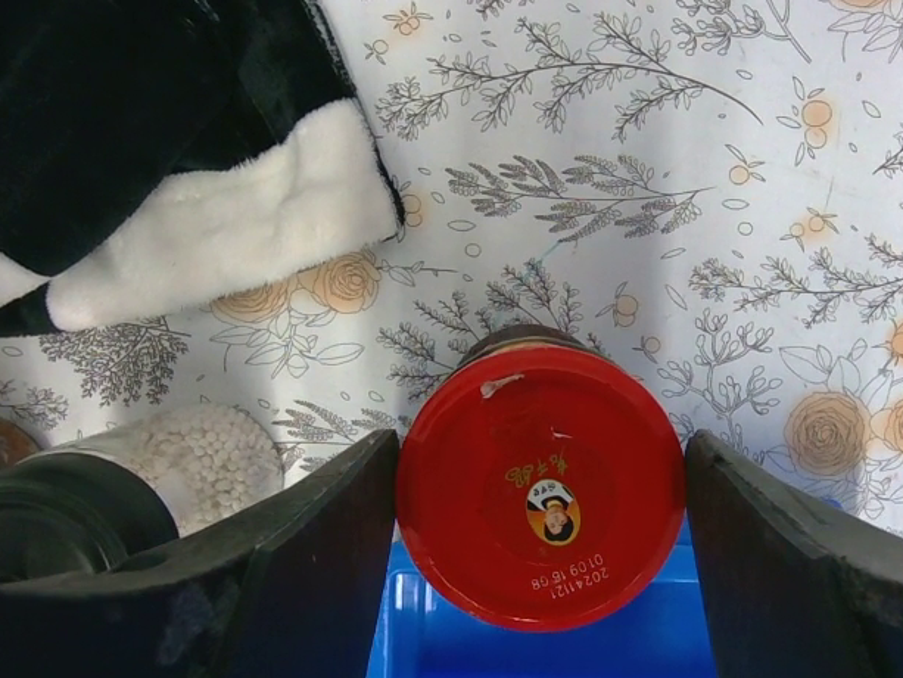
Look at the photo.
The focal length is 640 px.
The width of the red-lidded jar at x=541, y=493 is 6 cm.
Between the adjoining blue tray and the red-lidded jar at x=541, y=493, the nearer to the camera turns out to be the red-lidded jar.
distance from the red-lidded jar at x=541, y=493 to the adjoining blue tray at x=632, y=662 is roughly 19 cm
